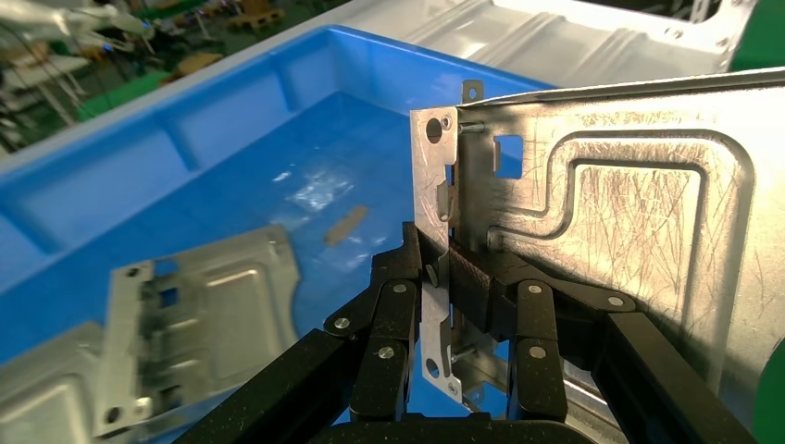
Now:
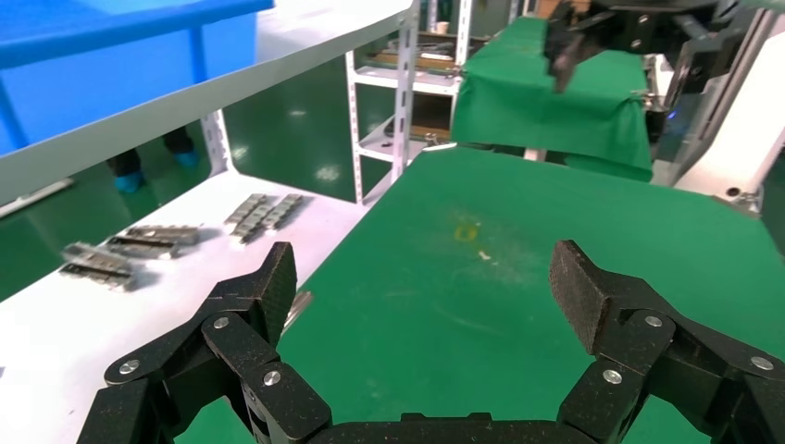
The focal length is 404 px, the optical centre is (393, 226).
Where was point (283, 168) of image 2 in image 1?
hidden
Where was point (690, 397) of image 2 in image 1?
on the gripper
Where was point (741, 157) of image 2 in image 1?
out of view
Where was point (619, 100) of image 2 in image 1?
out of view
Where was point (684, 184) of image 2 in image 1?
out of view
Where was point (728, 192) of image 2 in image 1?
out of view
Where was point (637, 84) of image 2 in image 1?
out of view
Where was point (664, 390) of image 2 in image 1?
on the gripper
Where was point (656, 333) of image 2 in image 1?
on the gripper
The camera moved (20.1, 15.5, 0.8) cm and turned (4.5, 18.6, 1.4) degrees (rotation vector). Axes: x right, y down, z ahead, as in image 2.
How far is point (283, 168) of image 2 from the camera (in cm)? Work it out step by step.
Same point in image 1: hidden, so can't triangulate
Depth by eye: about 276.0 cm
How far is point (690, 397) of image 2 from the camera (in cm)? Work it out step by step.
Same point in image 1: it moves with the camera, so can't triangulate
Depth by eye: about 10.0 cm
